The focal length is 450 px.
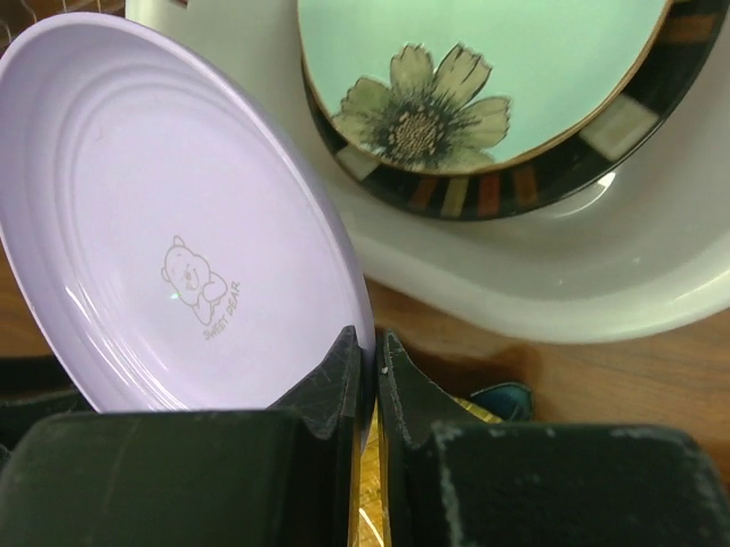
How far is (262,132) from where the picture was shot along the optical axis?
0.111 metres

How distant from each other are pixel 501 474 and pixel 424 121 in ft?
0.799

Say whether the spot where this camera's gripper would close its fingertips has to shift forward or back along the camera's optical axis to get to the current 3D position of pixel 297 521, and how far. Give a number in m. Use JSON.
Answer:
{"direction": "back", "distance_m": 0.110}

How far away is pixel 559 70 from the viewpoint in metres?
0.217

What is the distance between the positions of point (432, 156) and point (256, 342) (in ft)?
0.453

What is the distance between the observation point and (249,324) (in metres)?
0.180

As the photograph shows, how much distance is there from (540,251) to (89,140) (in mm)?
222

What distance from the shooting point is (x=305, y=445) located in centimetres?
3.9

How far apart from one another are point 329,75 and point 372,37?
33mm

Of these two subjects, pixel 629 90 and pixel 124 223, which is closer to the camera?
pixel 124 223

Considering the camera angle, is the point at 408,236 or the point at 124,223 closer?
the point at 124,223

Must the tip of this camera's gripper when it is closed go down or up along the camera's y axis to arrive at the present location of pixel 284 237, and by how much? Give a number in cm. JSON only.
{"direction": "up", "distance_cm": 3.3}

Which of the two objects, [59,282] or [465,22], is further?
[465,22]

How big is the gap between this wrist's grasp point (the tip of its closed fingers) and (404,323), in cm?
19.1

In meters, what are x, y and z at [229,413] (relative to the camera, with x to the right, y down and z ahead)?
(-0.011, 0.010, 0.035)

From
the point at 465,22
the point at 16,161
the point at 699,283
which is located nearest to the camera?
the point at 699,283

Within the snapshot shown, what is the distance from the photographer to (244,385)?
0.194 meters

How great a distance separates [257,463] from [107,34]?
0.503 ft

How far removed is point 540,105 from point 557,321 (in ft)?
0.396

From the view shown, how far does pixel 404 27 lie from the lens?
25.1 centimetres

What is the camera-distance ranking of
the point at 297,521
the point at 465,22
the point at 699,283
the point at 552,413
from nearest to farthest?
the point at 297,521 < the point at 699,283 < the point at 465,22 < the point at 552,413

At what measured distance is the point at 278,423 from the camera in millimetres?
34

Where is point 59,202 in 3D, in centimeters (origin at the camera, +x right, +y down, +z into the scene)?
(-14.2, -3.6, 20.1)

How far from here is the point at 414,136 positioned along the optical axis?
0.253 m

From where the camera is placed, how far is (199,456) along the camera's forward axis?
32mm

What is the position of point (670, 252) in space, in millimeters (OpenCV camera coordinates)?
(106, -10, 159)

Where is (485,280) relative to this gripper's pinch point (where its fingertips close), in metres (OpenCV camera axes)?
(0.047, -0.018, 0.036)
